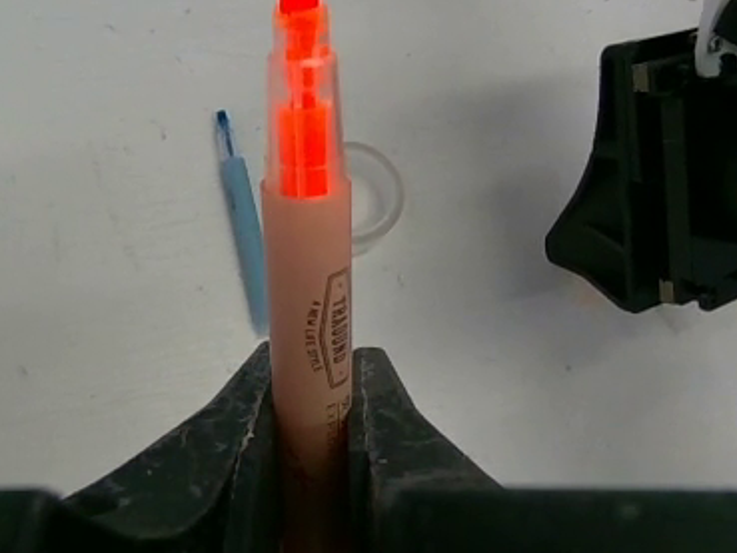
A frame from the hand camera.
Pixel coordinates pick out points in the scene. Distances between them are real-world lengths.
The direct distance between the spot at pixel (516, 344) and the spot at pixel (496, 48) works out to 157 mm.
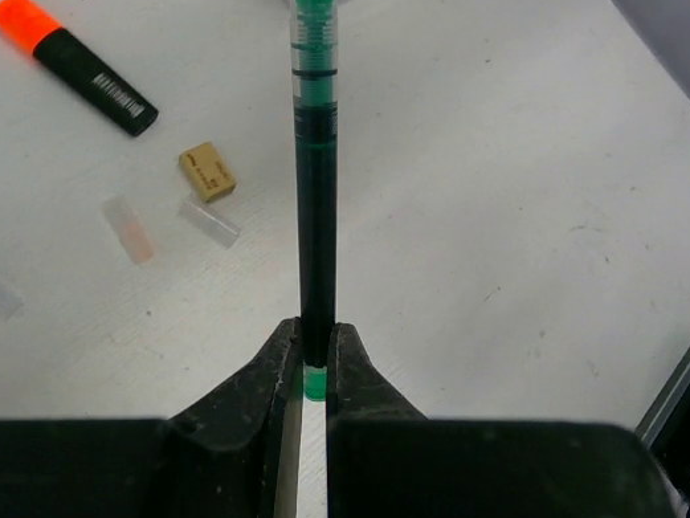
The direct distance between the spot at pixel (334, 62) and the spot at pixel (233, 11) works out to 307 mm.
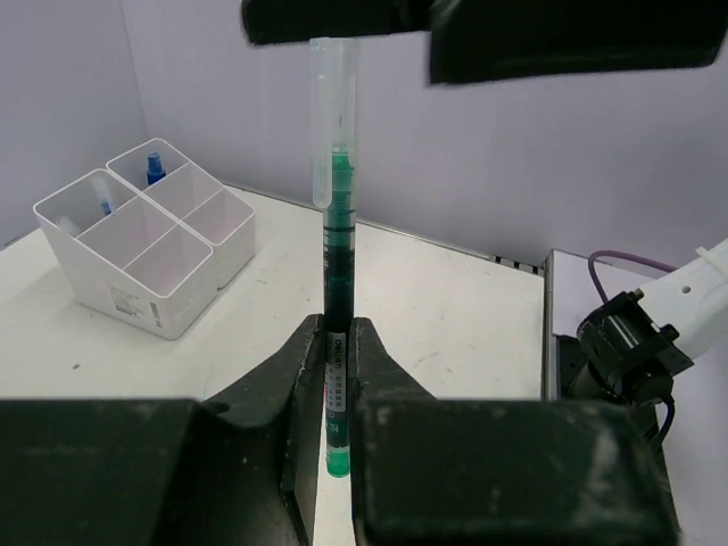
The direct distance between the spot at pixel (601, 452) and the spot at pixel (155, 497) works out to 32 mm.
